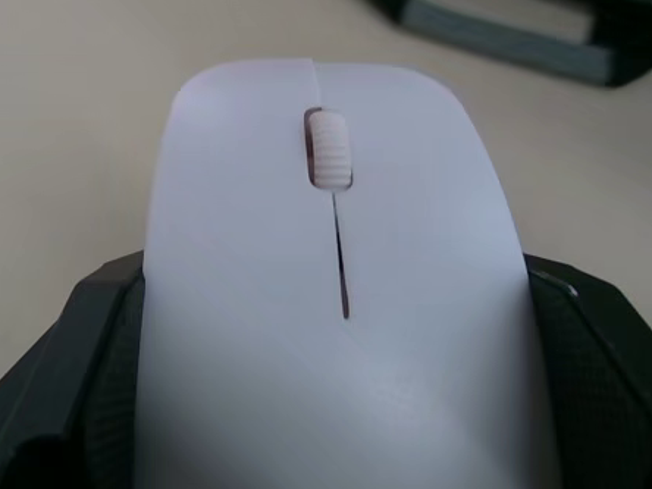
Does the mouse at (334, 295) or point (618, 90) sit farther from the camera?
point (618, 90)

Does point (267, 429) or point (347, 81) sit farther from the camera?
point (347, 81)

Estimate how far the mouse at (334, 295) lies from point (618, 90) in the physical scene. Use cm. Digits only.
22.3

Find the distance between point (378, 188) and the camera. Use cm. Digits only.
8.5

